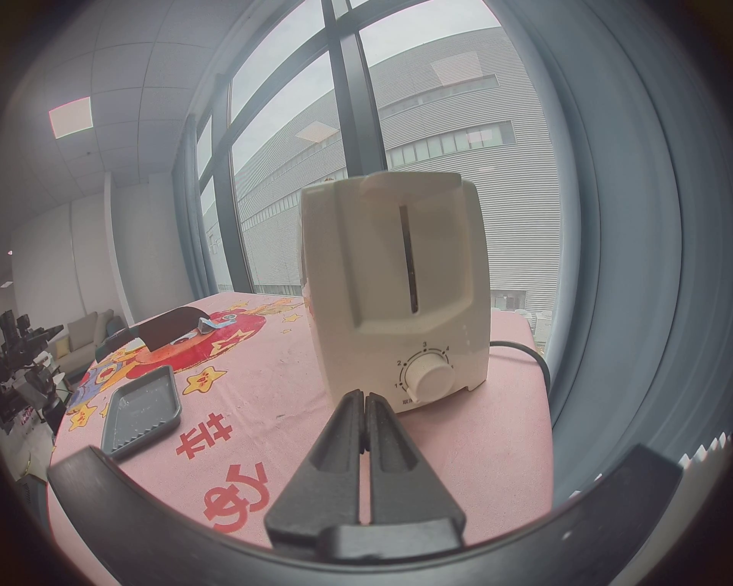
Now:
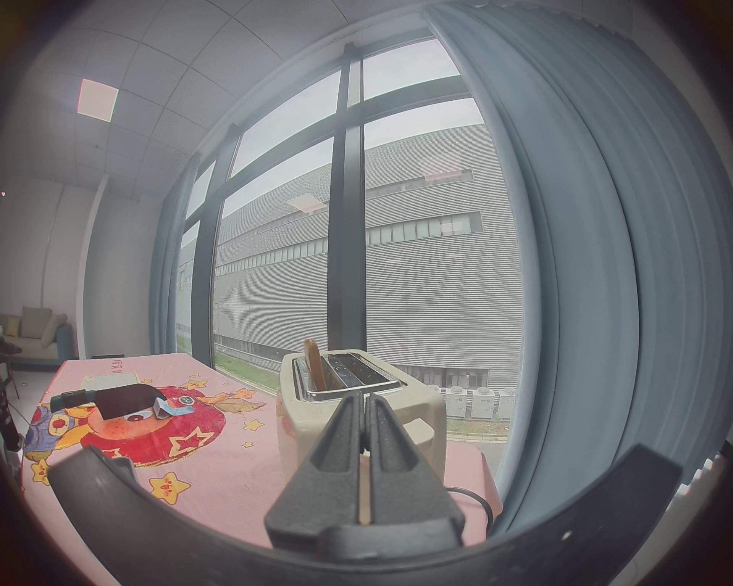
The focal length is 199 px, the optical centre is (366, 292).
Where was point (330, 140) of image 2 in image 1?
[325, 56]
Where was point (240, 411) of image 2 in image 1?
[279, 312]
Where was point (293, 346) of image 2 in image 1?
hidden
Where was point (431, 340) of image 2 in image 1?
hidden
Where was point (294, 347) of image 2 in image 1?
hidden
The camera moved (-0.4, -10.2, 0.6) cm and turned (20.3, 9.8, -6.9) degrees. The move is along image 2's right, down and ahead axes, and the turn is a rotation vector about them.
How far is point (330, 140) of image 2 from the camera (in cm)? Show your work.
Same point in image 1: (325, 56)
Lens distortion: too large to triangulate
Depth by eye ≈ 92.0 cm
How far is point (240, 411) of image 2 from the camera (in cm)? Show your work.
Same point in image 1: (279, 312)
Lens distortion: too large to triangulate
Depth by eye ≈ 34.1 cm
